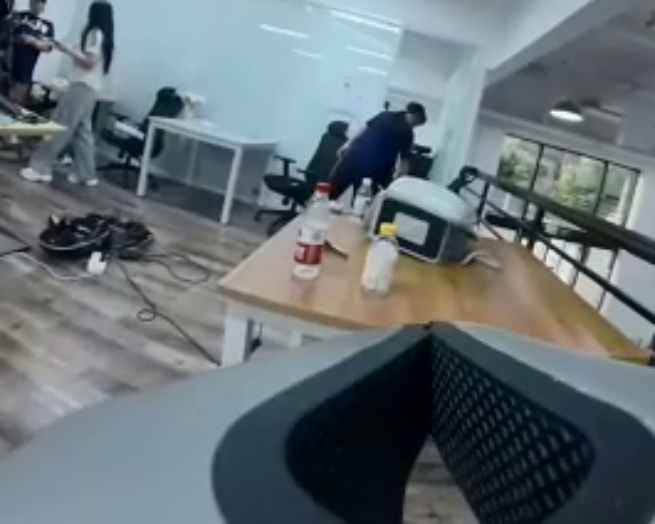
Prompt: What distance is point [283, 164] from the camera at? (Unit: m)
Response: The camera is separated from point [283, 164] by 4.098 meters.

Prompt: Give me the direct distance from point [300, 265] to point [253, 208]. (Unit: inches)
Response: distance from point [300, 265] to point [253, 208] is roughly 133.2 inches

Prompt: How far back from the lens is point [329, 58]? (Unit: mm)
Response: Relative to the camera, point [329, 58] sits at a depth of 3805 millimeters.

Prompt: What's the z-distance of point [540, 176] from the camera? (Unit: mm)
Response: From where the picture was taken, point [540, 176] is about 6279 millimeters away.

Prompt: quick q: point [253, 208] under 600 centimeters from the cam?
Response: yes

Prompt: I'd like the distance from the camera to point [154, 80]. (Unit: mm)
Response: Looking through the camera, point [154, 80] is about 4170 millimeters away.

